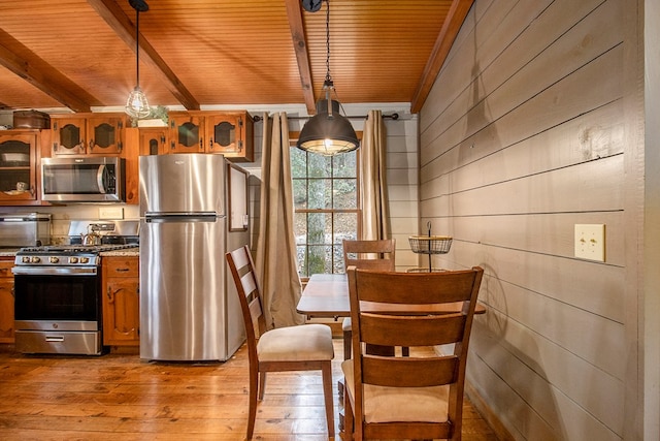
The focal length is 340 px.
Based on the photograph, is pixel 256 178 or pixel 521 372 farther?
pixel 256 178

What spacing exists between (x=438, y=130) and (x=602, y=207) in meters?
1.97

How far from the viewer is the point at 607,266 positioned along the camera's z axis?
1083mm

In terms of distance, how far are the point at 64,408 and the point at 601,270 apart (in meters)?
3.04

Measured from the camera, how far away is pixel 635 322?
973mm

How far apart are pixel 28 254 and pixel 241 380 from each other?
223cm

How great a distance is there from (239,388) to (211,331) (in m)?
0.58

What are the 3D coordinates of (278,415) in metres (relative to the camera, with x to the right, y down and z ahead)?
(-0.32, 1.21, 2.09)

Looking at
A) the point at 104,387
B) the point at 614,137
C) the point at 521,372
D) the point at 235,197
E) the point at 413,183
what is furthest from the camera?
the point at 413,183

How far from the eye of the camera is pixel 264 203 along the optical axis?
3.50 m

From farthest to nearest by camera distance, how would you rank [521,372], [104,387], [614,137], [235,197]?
[235,197]
[104,387]
[521,372]
[614,137]

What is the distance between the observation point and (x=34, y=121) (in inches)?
135

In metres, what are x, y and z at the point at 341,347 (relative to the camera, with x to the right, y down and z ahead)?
(0.11, 1.21, 3.20)

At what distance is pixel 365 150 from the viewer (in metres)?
3.54

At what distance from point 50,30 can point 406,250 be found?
363 cm

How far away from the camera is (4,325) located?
3.12 metres

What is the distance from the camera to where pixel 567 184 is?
4.18 ft

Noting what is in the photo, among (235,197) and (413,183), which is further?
(413,183)

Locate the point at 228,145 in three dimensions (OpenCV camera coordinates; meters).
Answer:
(-1.04, -0.77, 3.44)

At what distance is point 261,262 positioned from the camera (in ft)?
11.3

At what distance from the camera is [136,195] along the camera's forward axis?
136 inches

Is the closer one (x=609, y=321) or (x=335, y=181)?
(x=609, y=321)

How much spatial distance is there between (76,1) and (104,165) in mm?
1492
